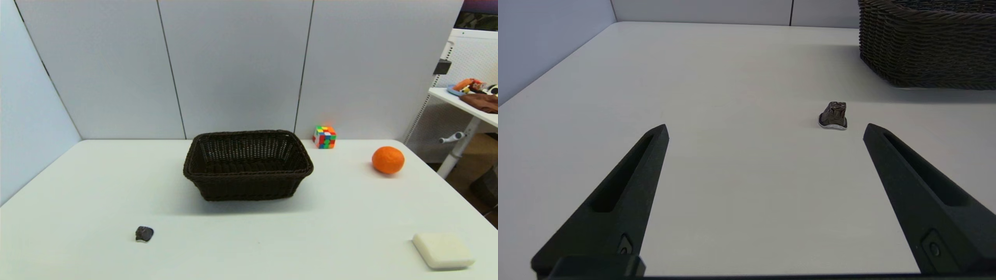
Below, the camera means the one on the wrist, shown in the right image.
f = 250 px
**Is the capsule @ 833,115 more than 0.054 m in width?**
No.

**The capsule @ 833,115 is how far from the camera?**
About 294 mm.

